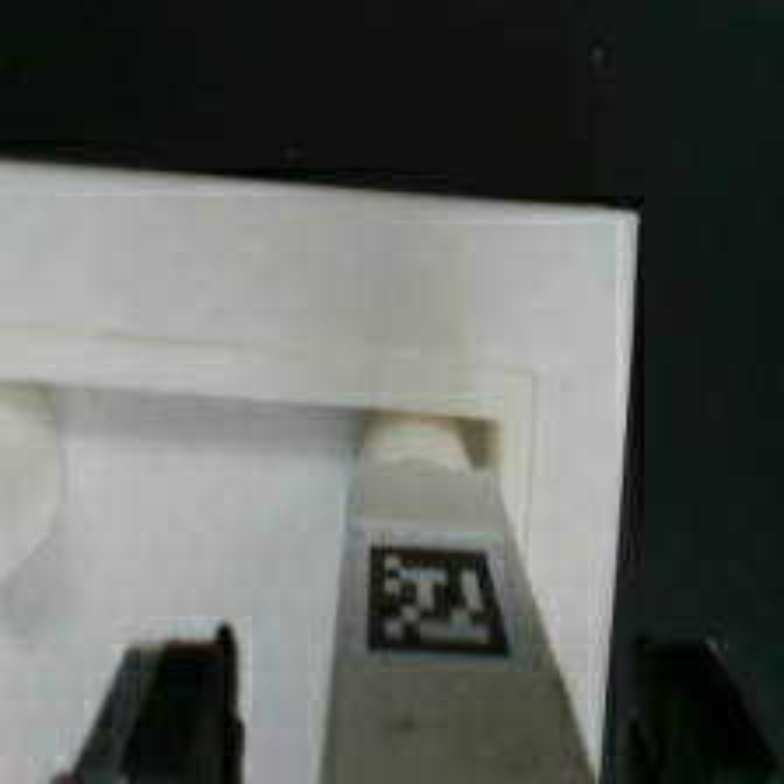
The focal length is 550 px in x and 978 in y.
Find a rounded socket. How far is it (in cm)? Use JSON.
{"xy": [421, 449], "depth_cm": 12.6}
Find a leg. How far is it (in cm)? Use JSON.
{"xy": [435, 603], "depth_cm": 8.7}
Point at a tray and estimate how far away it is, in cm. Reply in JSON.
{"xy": [316, 281], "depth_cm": 12.0}
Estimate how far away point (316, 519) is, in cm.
15.5
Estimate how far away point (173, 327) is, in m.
0.122
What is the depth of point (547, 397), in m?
0.123
